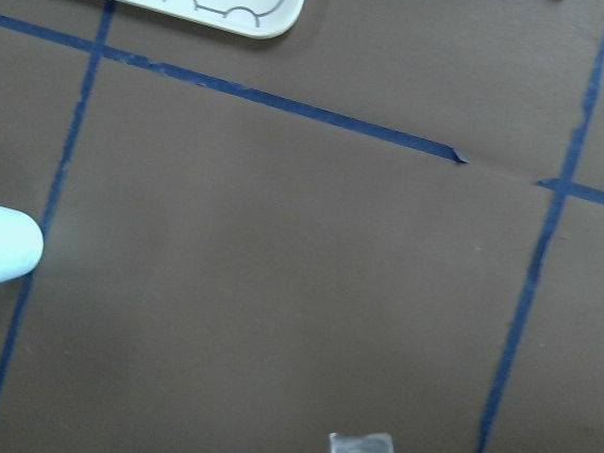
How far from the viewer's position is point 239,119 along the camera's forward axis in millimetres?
406

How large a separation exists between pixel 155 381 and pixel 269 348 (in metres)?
0.10

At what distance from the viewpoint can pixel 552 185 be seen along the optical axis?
1.208ft

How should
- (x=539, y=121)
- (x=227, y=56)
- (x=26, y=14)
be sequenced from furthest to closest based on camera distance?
(x=26, y=14)
(x=227, y=56)
(x=539, y=121)

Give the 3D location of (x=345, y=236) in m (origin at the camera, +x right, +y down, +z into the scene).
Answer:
(0.035, 0.008, 0.393)

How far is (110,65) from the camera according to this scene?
42.4 cm

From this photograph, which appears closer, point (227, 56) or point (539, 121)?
point (539, 121)

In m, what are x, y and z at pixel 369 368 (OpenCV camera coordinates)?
(0.054, 0.113, 0.389)

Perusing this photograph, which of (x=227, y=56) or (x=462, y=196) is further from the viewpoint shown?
(x=227, y=56)

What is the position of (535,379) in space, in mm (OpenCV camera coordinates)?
(178, 116, 369)

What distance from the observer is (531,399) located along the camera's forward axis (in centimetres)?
36.9

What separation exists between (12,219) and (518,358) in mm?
412

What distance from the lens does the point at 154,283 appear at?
0.42m

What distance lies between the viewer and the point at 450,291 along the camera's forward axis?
380 millimetres

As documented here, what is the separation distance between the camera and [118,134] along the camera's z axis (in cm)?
42.3

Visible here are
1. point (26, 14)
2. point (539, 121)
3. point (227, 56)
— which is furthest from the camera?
point (26, 14)

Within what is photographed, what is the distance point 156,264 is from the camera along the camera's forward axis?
41.7 cm

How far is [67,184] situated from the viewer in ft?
1.41

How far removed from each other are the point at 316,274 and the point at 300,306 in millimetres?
29

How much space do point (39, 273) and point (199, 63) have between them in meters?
0.23

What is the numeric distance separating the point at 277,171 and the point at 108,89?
16.3 cm

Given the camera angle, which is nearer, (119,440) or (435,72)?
(435,72)

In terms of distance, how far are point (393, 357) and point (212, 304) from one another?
15.3 cm
